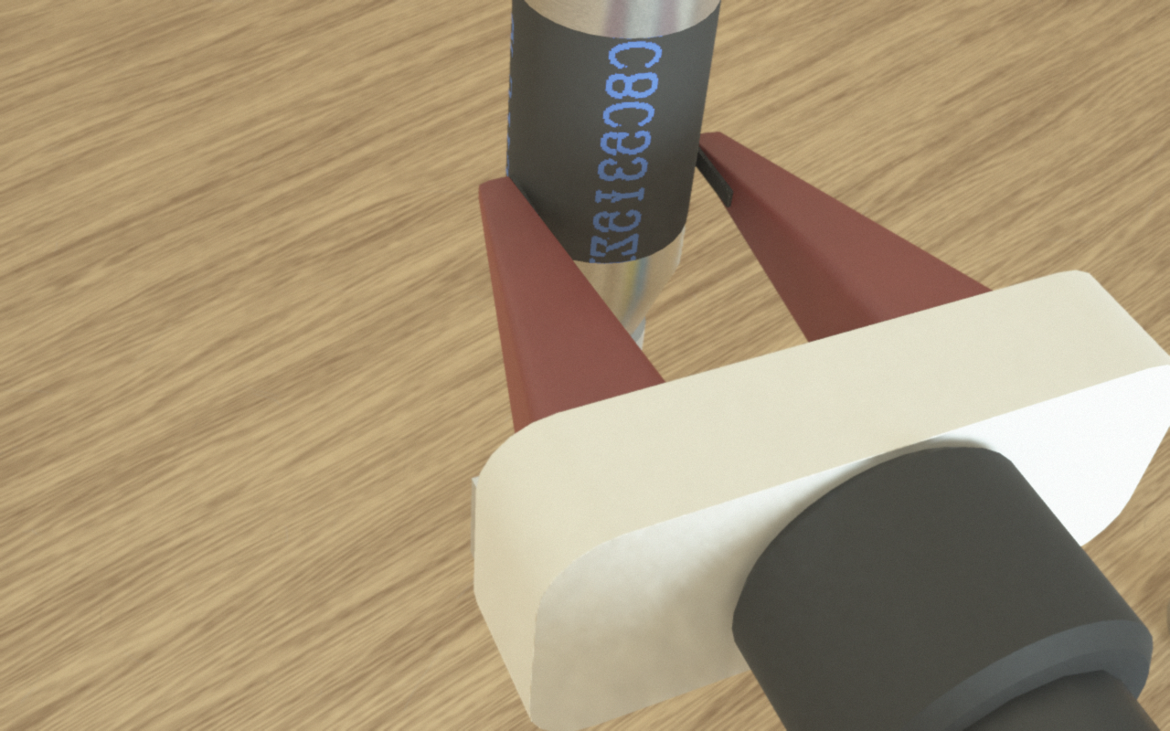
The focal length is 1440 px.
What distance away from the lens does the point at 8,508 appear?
0.68 m

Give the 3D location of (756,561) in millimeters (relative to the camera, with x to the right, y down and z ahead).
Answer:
(28, 33, 238)

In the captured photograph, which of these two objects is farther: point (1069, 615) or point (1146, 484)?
point (1146, 484)

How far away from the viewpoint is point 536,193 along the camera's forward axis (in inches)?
12.21

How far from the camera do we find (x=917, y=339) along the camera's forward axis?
0.25 meters

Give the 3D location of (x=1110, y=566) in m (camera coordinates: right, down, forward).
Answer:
(0.241, 0.093, 0.660)

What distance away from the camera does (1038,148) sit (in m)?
0.87

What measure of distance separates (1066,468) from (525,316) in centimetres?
10.4

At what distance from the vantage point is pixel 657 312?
77.3cm

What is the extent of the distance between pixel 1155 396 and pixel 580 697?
0.379 feet

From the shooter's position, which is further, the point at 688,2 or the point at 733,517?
the point at 688,2

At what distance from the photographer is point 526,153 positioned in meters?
0.31

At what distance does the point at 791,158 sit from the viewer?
863 mm

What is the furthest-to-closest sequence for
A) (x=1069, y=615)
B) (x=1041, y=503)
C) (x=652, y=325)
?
(x=652, y=325)
(x=1041, y=503)
(x=1069, y=615)

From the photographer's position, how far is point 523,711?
608 mm

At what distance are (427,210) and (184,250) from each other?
0.14 meters

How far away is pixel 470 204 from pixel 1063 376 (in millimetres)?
614
